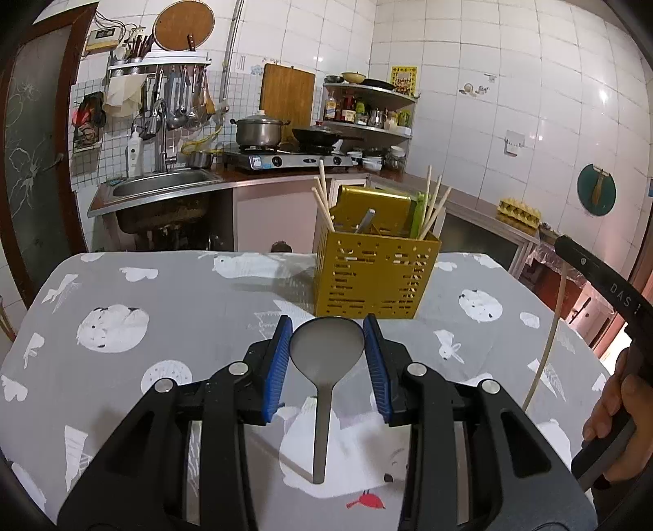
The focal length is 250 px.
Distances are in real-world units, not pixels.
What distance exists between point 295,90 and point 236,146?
64.8 cm

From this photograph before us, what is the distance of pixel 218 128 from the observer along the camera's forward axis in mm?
1258

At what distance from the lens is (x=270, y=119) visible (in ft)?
3.653

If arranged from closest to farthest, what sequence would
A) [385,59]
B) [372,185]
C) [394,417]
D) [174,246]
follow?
[394,417]
[174,246]
[372,185]
[385,59]

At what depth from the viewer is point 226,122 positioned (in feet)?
4.232

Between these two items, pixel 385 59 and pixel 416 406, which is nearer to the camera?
pixel 416 406

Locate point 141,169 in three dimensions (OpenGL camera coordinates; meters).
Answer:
(-0.999, 0.491, -1.027)

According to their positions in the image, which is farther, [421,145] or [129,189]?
[421,145]

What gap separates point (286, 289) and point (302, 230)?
43.31 inches

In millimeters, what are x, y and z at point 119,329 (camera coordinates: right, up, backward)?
(-273, -91, -240)

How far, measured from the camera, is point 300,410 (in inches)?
8.50

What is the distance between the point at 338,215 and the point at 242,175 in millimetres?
889

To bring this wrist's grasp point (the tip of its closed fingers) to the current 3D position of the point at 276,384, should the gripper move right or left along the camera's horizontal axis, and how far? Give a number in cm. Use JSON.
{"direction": "left", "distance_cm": 1.8}

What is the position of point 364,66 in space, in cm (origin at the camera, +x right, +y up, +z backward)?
(34.9, 176.5, -178.9)

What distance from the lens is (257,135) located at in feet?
3.693

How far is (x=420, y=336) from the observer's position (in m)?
0.328

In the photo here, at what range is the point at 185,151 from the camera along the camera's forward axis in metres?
1.156

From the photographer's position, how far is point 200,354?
25.0 cm

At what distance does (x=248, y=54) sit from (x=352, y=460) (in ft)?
6.010

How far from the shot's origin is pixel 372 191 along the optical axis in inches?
13.52

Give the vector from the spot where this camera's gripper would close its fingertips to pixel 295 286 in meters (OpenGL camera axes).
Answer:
(-0.048, -0.007, -0.263)

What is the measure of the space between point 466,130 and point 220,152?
1.683 meters

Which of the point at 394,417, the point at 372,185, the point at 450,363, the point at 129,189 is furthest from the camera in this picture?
the point at 372,185

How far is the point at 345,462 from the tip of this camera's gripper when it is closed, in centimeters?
15.0

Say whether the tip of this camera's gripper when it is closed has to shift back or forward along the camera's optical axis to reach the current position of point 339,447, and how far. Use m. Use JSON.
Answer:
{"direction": "forward", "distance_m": 0.053}

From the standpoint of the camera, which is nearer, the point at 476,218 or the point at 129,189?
the point at 129,189

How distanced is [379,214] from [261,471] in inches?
13.59
